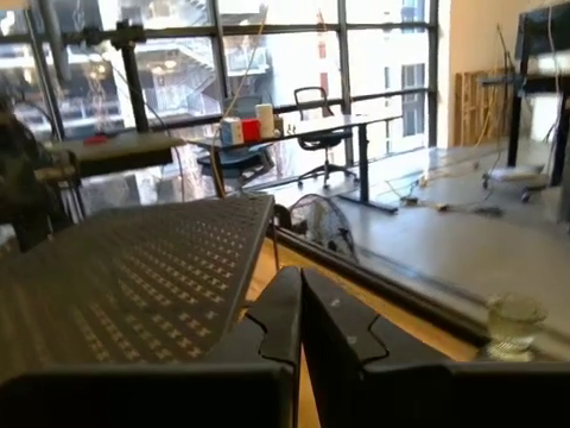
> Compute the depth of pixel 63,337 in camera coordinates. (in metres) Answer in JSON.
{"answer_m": 0.199}
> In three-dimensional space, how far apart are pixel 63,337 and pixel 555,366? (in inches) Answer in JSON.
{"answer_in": 8.8}
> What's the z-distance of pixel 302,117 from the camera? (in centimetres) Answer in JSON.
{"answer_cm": 437.8}
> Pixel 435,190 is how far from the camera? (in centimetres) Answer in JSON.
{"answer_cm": 372.3}
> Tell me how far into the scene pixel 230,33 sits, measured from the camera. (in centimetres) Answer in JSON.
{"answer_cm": 372.7}
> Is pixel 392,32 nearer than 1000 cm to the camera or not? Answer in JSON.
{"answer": true}
